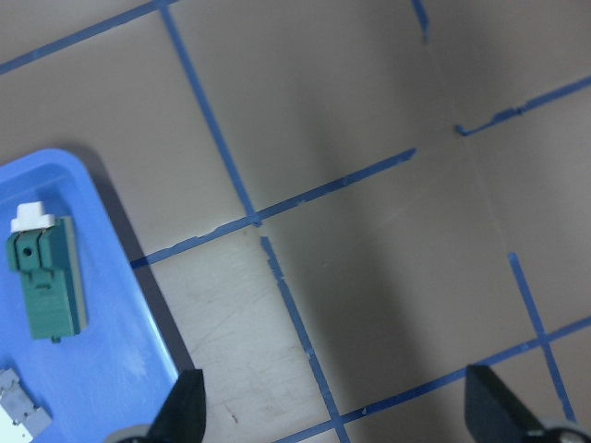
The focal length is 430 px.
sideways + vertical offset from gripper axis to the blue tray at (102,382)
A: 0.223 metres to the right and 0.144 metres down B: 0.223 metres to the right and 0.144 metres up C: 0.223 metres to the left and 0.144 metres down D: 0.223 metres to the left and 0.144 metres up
C
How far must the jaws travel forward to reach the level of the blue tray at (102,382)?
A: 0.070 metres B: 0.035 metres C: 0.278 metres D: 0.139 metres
C
